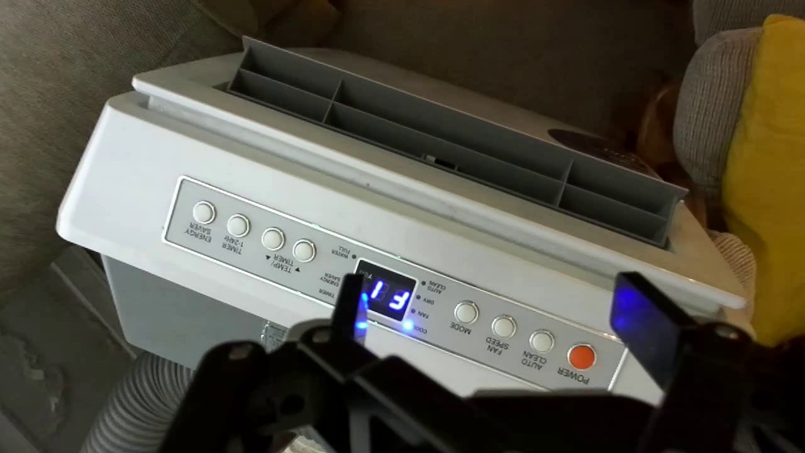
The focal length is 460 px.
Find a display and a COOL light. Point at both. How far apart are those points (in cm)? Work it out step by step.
Display: at (385, 294), depth: about 30.5 cm
COOL light: at (408, 324), depth: about 30.6 cm
Offset across the image: about 2.5 cm
Depth offset = 30.6 - 30.5 = 0.1 cm
Straight-line distance = sqrt(offset across the image^2 + depth offset^2) = sqrt(2.5^2 + 0.1^2) = 2.5 cm
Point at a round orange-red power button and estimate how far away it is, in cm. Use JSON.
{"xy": [582, 357], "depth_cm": 29.4}
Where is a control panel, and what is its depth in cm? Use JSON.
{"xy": [441, 320], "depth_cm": 30.3}
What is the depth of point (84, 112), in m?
0.472
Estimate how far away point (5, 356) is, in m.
1.147
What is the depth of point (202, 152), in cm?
31.1
